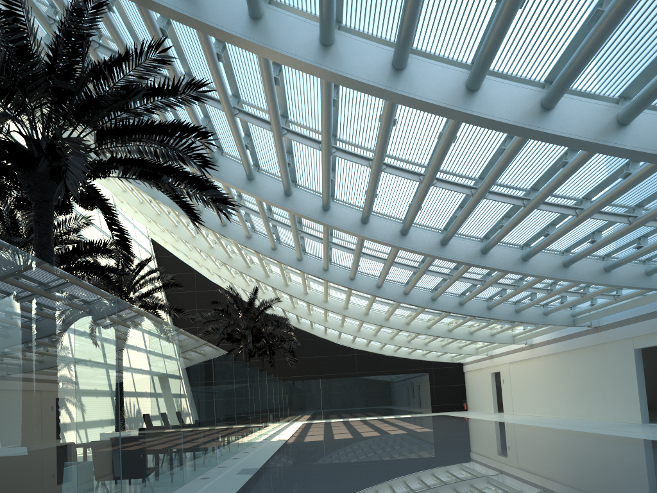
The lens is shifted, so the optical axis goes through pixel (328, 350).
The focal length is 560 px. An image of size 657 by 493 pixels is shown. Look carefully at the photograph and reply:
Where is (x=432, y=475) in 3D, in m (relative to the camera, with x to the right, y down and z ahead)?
(1.69, 2.02, 9.06)

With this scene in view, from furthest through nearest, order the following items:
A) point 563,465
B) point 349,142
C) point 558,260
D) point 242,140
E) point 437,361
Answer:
point 437,361, point 558,260, point 242,140, point 349,142, point 563,465

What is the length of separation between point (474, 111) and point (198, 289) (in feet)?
108

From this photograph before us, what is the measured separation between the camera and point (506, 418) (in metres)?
24.4

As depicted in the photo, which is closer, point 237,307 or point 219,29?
point 219,29

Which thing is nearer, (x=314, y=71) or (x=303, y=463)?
(x=314, y=71)

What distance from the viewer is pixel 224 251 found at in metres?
24.3

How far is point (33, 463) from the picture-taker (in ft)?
15.1

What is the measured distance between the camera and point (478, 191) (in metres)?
9.81

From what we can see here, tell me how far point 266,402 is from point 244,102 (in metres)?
14.5

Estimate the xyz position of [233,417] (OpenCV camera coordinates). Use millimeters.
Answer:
(-2486, 1757, 14696)

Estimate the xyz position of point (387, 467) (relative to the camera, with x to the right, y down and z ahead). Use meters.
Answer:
(1.10, 2.18, 10.49)

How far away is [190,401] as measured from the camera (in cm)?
1006

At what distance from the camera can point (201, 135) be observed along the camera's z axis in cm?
805

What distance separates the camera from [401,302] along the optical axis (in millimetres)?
19018

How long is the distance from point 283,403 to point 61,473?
2763 centimetres

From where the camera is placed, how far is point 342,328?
102 ft

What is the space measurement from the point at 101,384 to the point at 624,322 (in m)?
16.3

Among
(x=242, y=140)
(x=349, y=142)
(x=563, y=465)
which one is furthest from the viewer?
(x=242, y=140)

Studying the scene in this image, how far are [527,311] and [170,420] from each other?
14.0 metres

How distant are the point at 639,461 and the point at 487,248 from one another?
5567 mm

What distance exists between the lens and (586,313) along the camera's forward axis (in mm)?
19017

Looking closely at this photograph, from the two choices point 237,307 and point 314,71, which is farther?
point 237,307
